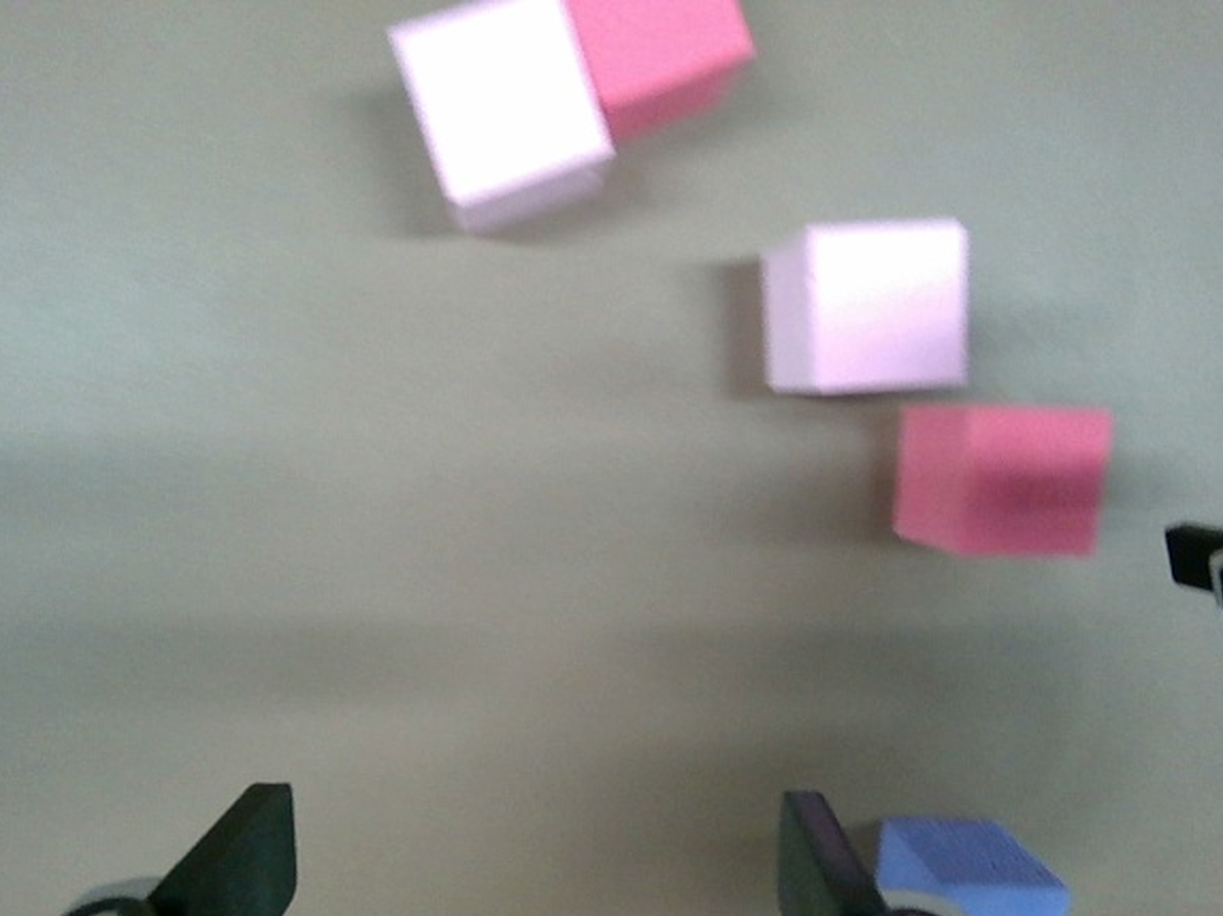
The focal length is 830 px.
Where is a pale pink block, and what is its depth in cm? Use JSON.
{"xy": [866, 299], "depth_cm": 30.9}
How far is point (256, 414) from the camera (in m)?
0.36
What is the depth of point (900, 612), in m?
0.40
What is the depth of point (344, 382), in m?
0.36
